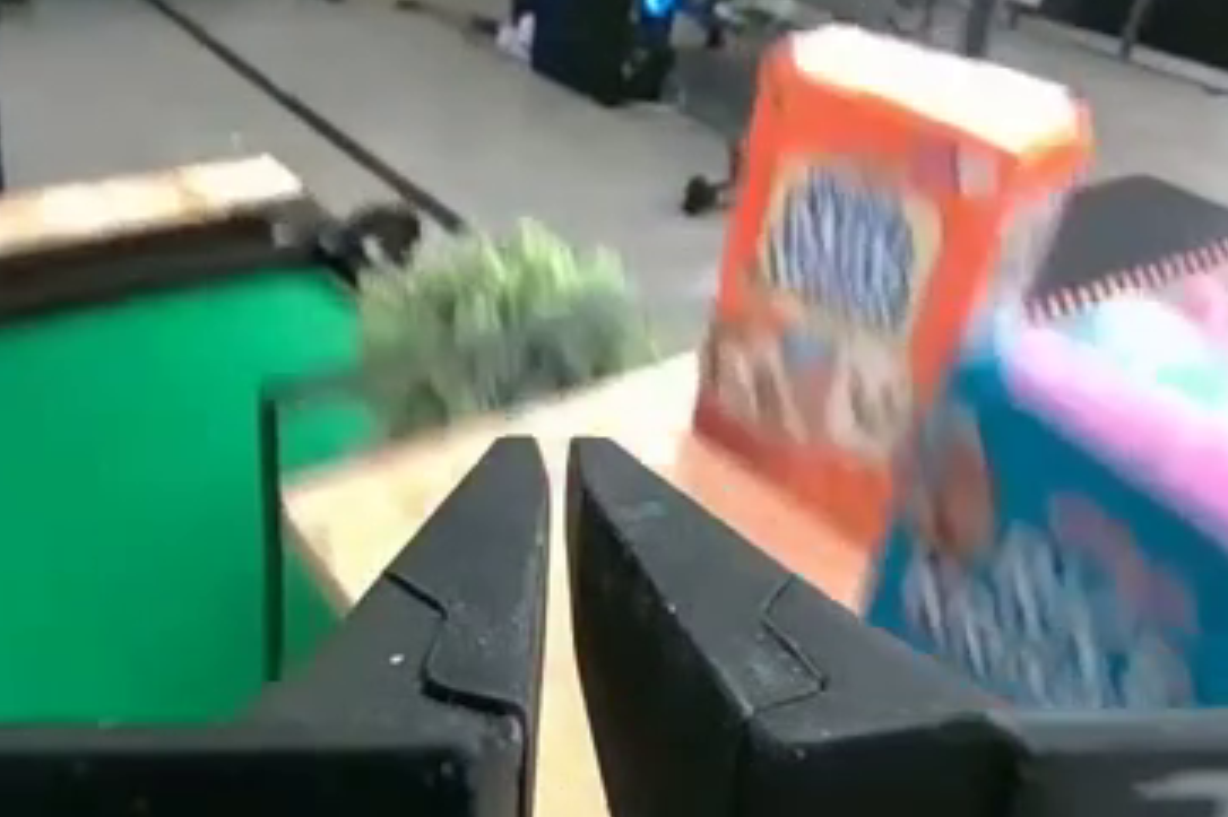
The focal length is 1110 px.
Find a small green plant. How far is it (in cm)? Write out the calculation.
Location: (503, 320)
Edges: (364, 357), (628, 281)
Size in the image = sqrt((628 - 364)^2 + (357 - 281)^2) = 275 px
True size: about 11.5 cm
Distance from the camera = focal length * true size / size in the image = 1110 * 11.5 / 275 = 46.4 cm
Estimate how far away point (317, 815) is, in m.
0.04
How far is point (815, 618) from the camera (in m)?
0.07
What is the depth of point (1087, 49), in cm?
441.5
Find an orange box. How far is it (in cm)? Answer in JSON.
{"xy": [910, 147], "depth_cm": 26.8}
